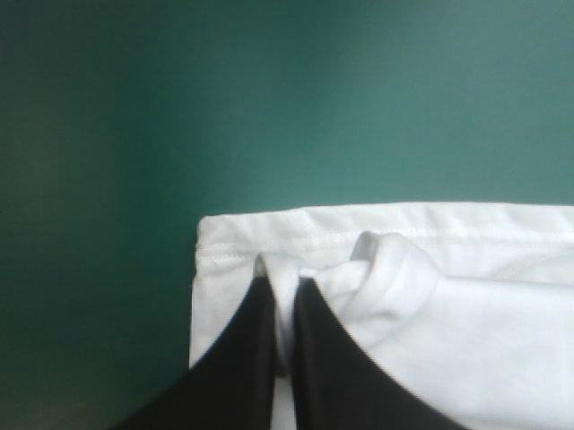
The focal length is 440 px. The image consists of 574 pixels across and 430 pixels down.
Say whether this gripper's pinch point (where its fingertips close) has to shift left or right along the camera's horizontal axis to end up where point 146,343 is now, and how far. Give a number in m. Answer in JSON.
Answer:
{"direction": "left", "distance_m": 0.062}

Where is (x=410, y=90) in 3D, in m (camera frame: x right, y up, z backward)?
(0.073, 0.059, -0.256)

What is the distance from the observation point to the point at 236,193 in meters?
0.228

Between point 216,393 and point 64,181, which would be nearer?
point 216,393

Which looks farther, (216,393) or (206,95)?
(206,95)

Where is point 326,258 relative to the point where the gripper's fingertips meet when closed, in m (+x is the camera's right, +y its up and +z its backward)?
(0.019, 0.001, -0.089)

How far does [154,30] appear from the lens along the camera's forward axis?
0.856 feet

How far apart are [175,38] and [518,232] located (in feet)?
0.698

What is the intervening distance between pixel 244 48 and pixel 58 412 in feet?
0.673

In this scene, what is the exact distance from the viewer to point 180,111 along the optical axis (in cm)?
24.4

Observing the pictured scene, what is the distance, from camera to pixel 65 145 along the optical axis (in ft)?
0.766

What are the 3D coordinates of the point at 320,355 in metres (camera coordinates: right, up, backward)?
(0.007, -0.029, -0.079)

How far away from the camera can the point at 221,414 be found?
61mm

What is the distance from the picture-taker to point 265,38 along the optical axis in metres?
0.265

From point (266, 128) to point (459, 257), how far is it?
11.8 centimetres

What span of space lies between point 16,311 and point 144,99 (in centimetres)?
12.2

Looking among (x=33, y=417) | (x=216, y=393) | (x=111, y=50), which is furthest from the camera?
(x=111, y=50)

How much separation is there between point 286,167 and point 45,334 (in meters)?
0.137

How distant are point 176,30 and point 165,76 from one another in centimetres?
3.1

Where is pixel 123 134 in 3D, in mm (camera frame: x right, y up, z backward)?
(-85, 31, -237)

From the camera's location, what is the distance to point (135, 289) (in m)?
0.208

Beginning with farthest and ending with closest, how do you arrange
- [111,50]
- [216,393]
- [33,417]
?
[111,50]
[33,417]
[216,393]

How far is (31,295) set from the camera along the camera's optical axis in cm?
20.5

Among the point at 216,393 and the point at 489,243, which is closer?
the point at 216,393

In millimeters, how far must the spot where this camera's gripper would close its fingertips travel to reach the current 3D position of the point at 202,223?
104

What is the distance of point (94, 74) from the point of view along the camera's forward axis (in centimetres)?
24.9

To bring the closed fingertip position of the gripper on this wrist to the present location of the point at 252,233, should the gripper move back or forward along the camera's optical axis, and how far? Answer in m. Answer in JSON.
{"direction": "forward", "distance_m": 0.092}
